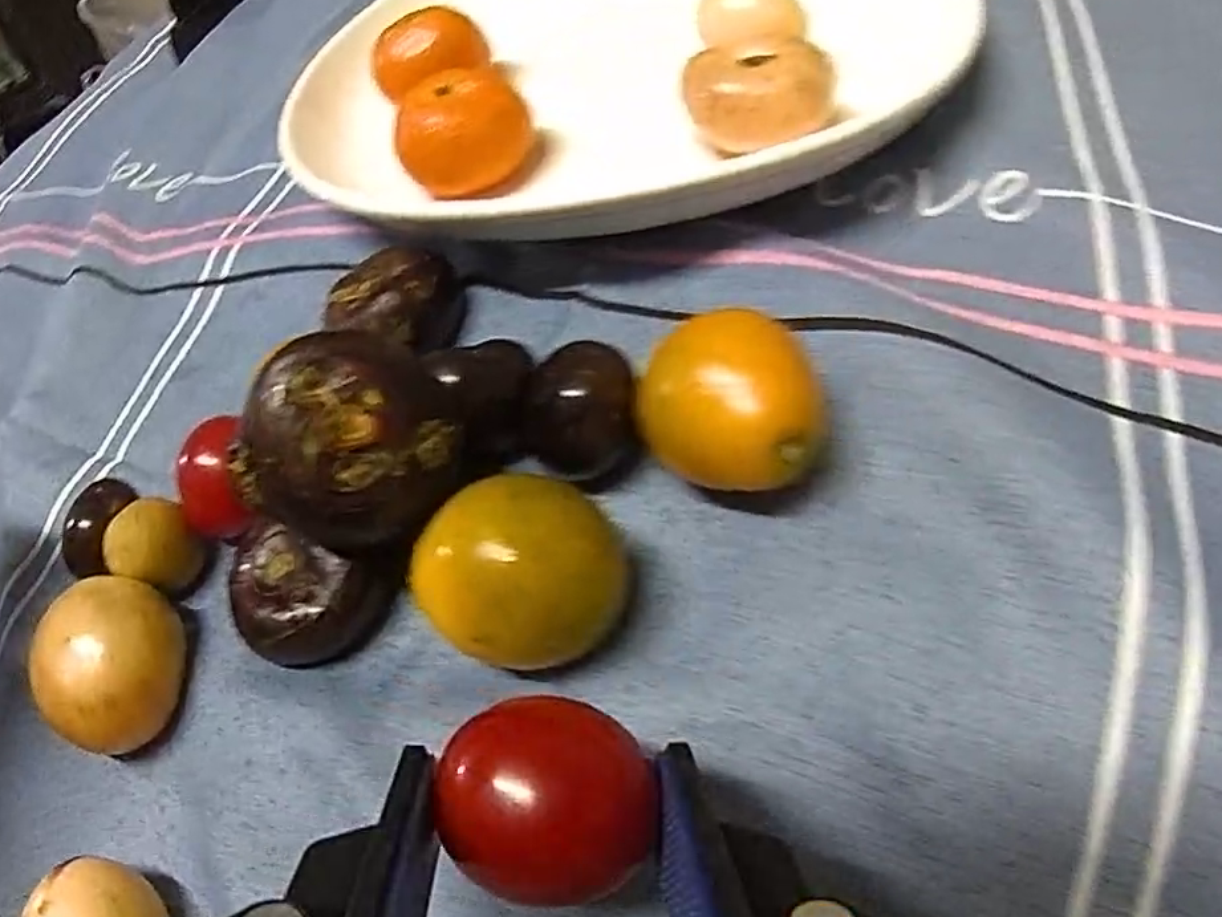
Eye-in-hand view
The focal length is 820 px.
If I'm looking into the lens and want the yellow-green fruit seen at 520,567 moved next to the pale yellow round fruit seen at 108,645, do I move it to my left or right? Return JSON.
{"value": "right"}

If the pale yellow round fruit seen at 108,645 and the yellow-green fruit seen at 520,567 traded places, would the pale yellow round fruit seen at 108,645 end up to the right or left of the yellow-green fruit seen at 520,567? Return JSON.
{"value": "right"}

